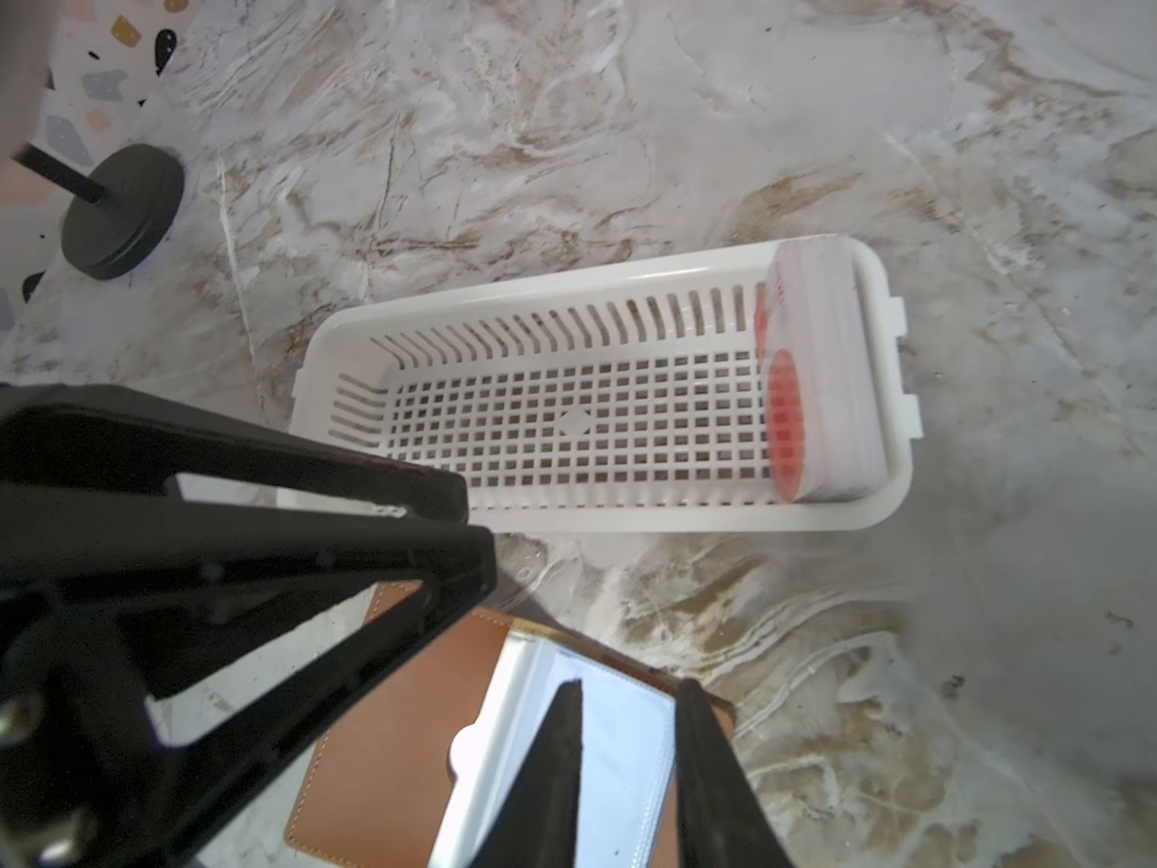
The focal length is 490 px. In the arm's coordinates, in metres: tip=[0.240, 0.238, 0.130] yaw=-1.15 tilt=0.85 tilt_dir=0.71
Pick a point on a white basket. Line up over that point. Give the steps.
White basket: pixel (545, 290)
Where the gripper would land: (709, 657)
Error right in the image ≈ -0.058 m
Error up in the image ≈ 0.144 m
Image right, in the arm's axes = (cos(yaw), sin(yaw)) = (cos(-1.15), sin(-1.15)) = (0.408, -0.913)
Image up, in the arm's axes = (-sin(yaw), cos(yaw)) = (0.913, 0.408)
Move = error right × image right + error up × image up = -0.058 × (0.408, -0.913) + 0.144 × (0.913, 0.408) = (0.108, 0.112) m
Target = tip + move = (0.240, 0.238) + (0.108, 0.112) = (0.348, 0.350) m
Length of the move = √(0.108² + 0.112²) = 0.156 m
Lined up already (within 0.02 m)? 0.156 ≥ 0.02, so no
